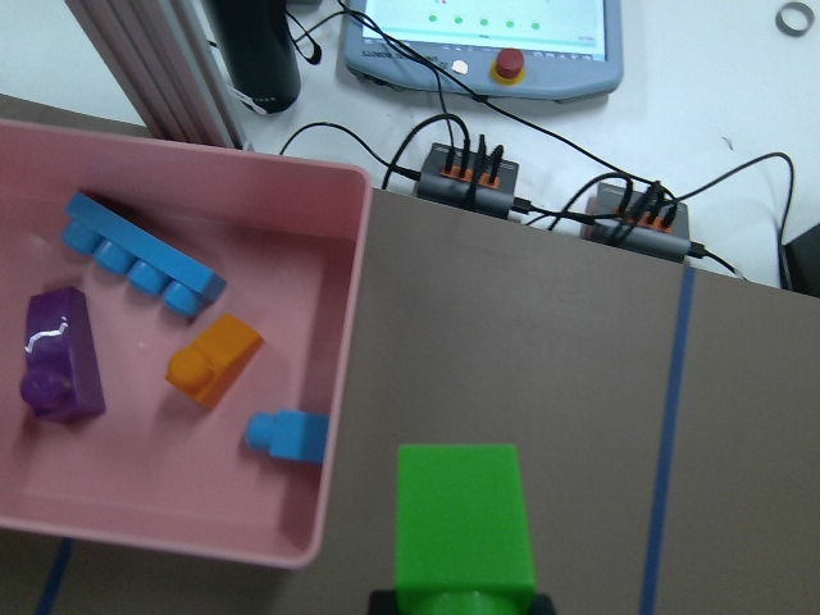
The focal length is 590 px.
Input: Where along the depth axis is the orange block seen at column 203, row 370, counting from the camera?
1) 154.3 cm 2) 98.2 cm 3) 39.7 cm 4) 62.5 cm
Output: 3
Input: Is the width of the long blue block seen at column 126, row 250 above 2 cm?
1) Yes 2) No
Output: 1
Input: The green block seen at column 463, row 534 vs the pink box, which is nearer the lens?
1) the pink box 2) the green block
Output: 2
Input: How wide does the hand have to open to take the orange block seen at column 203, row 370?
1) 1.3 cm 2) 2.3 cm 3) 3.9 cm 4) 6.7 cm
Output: 3
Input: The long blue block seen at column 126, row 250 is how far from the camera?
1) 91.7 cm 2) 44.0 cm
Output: 2
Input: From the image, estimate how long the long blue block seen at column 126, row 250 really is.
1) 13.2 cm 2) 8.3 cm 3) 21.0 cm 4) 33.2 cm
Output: 1
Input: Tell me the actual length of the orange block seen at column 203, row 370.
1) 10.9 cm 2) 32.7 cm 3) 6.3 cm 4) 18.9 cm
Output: 3
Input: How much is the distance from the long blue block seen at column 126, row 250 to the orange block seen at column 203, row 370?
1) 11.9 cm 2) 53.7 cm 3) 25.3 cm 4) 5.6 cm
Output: 1
